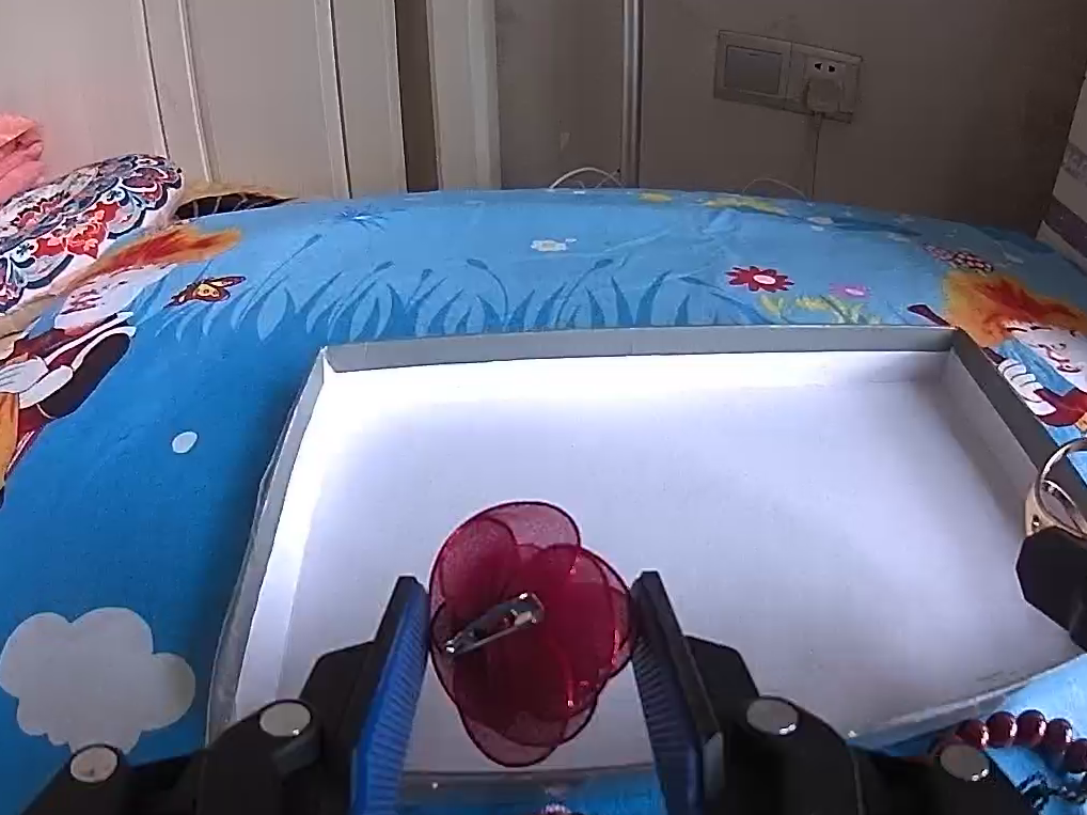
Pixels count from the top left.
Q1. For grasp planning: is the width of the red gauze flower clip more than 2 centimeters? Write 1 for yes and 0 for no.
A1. 1

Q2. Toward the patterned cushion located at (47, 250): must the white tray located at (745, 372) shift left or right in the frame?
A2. left

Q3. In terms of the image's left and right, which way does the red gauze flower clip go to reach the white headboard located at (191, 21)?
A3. left

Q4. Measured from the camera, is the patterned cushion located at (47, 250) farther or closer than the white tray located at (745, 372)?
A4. farther

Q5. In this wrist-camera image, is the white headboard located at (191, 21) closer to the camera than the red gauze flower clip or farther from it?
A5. farther

